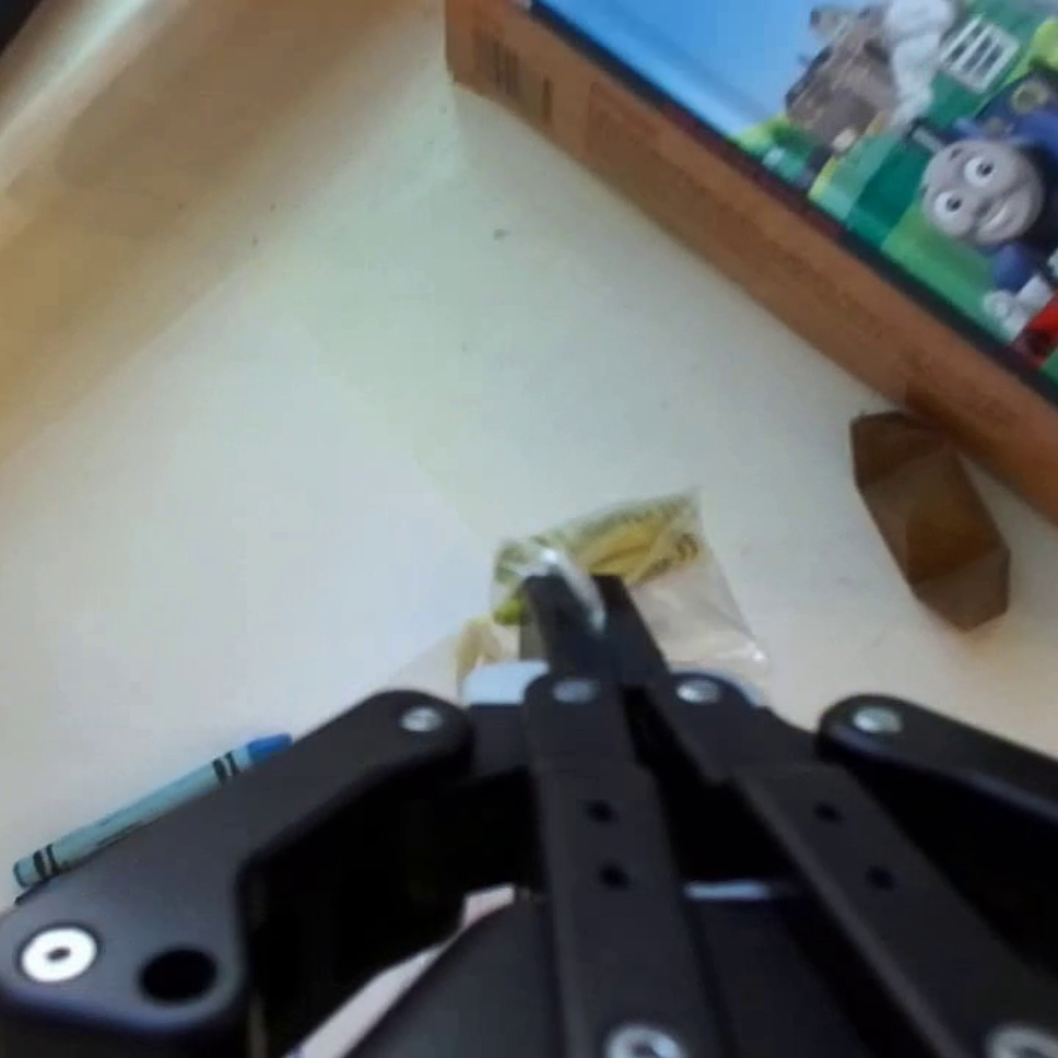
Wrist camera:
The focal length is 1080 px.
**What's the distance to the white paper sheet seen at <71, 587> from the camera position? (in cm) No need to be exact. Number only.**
34

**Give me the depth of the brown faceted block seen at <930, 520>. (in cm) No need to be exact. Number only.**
29

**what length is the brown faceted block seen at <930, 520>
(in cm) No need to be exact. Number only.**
6

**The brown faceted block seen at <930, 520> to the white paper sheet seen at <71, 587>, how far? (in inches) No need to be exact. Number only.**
10

